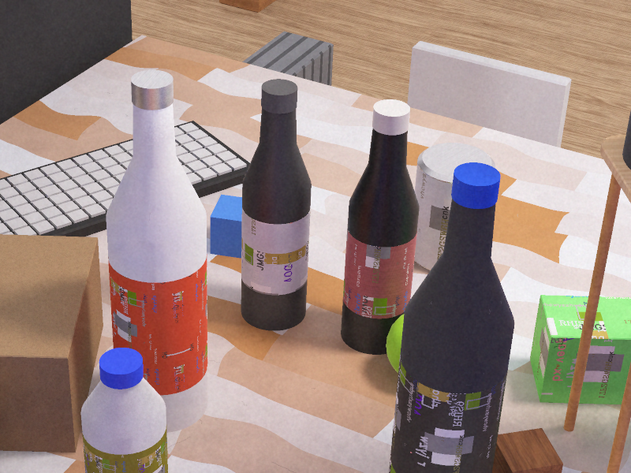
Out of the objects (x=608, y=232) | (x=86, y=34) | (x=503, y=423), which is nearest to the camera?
(x=608, y=232)

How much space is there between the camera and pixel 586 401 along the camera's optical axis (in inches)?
43.97

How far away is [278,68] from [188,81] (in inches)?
50.29

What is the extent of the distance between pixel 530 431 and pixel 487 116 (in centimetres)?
166.9

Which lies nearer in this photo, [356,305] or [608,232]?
[608,232]

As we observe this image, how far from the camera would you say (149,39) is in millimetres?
1694

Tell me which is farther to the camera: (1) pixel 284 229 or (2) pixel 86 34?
(2) pixel 86 34

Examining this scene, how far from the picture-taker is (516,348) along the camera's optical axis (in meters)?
1.180

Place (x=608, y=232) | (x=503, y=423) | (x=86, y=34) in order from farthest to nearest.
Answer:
(x=86, y=34) > (x=503, y=423) > (x=608, y=232)

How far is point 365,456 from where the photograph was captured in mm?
1053

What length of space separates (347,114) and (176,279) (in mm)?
599

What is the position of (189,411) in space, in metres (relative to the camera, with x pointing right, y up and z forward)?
(-0.102, -0.142, 1.067)

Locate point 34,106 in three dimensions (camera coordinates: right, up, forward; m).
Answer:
(-0.328, 0.152, 1.530)

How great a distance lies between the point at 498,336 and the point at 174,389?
294 mm

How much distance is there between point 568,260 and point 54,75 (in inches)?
26.72

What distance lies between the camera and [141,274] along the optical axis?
98.2cm

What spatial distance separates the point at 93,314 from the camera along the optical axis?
111.7 centimetres

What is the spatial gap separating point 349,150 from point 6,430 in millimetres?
579

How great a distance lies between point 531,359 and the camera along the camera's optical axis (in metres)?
1.160

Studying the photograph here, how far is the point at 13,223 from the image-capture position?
4.224 feet

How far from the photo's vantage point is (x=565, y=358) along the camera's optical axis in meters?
1.091

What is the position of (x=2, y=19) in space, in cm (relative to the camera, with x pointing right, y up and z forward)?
(-35.3, 24.5, 147.7)
